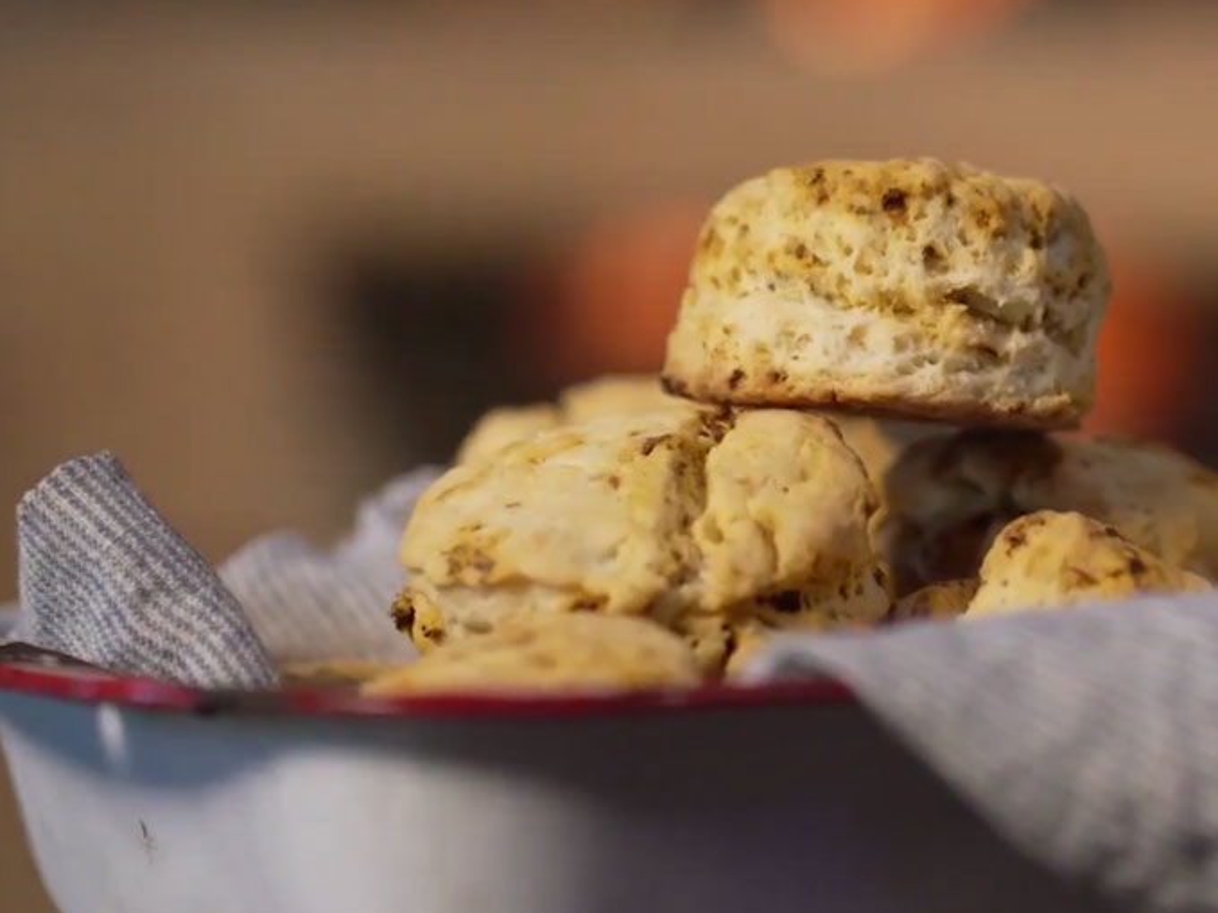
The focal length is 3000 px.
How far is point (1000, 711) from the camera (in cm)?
36.6
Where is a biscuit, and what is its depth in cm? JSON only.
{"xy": [648, 528], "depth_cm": 42.0}
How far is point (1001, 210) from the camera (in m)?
0.474
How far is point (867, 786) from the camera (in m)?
0.372
